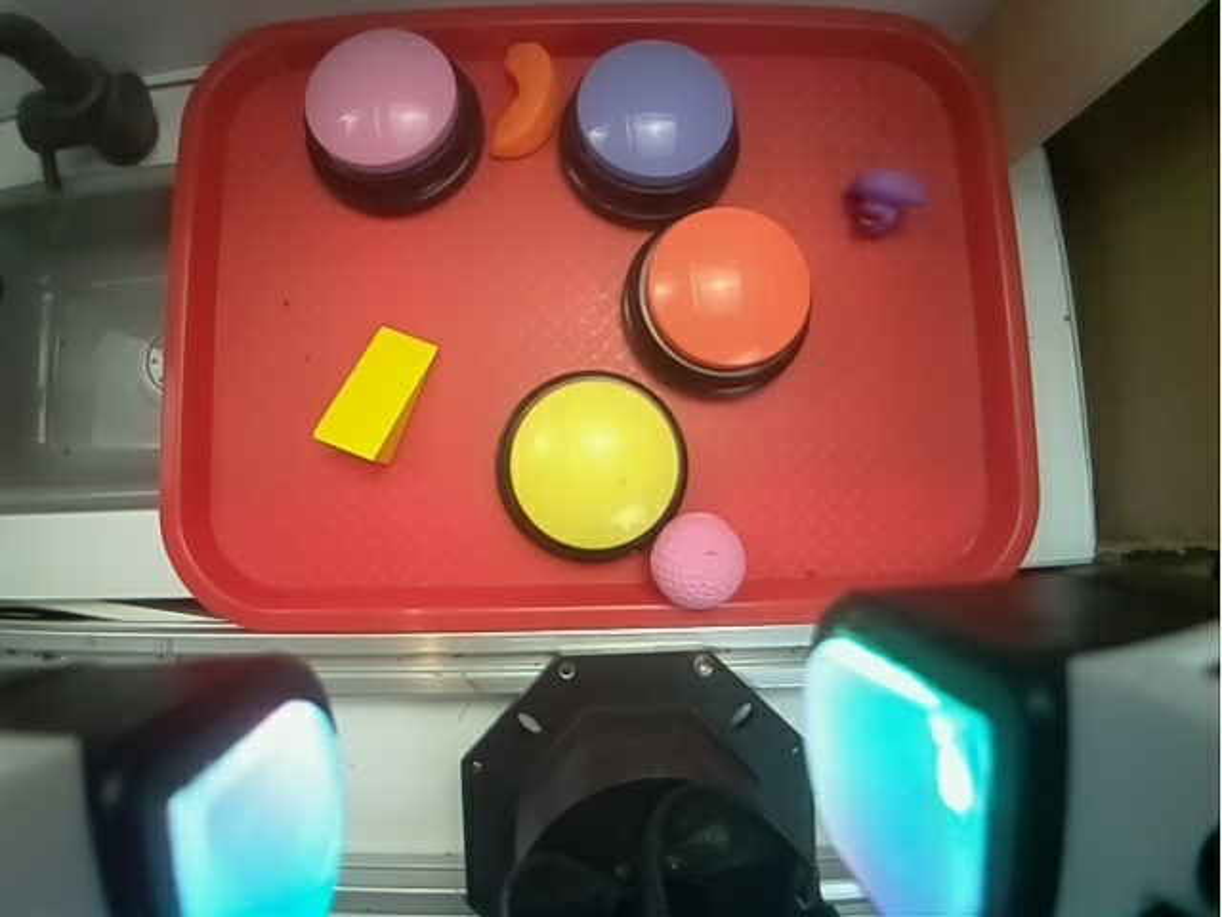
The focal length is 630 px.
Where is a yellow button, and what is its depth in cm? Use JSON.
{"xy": [592, 463], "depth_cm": 26.4}
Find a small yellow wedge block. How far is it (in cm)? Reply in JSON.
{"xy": [379, 394], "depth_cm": 28.2}
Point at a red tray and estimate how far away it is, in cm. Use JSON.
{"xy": [919, 478], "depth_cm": 29.7}
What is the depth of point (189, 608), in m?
0.285
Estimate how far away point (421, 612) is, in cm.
27.9
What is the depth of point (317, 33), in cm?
30.3
